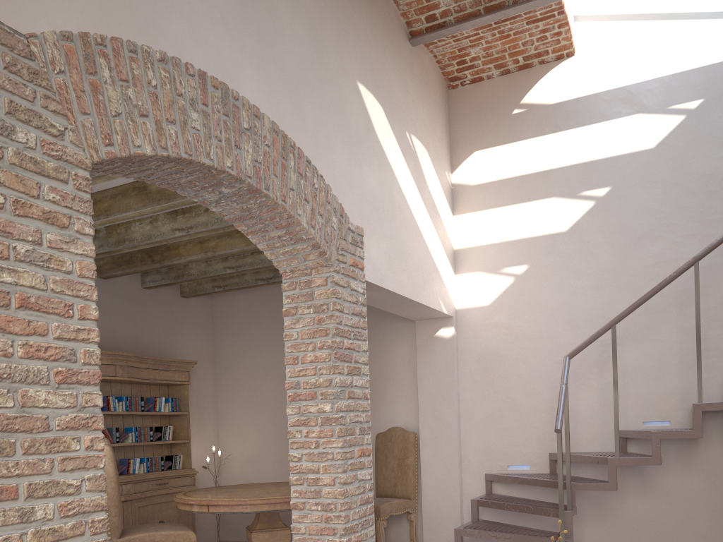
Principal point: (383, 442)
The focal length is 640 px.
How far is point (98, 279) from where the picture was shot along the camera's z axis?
5.89 m

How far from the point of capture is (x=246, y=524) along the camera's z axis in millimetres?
7215

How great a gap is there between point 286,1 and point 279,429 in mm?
4157

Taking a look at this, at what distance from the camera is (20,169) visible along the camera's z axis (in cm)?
211

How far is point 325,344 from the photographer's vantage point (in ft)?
13.1

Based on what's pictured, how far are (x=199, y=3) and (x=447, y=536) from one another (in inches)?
178

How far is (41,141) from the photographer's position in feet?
7.13

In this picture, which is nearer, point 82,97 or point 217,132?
point 82,97

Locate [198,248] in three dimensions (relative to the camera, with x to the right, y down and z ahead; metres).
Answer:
(-1.55, -1.61, 5.34)

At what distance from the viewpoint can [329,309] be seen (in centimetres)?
398

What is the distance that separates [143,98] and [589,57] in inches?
173

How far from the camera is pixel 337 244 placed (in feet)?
13.1

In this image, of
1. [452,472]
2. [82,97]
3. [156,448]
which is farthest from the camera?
[156,448]

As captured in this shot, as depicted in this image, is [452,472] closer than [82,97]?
No

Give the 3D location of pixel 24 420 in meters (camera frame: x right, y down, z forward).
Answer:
(-1.17, -0.07, 2.09)

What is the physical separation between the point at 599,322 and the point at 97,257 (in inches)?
166

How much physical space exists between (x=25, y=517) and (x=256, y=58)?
259cm

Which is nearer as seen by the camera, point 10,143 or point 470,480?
point 10,143

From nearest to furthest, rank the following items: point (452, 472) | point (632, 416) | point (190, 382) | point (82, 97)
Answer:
point (82, 97) → point (632, 416) → point (452, 472) → point (190, 382)

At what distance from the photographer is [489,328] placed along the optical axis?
19.4 feet

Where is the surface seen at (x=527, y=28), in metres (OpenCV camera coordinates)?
(1.19, -3.41, 5.27)

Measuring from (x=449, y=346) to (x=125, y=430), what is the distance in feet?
10.3

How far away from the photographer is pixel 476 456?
19.7 feet
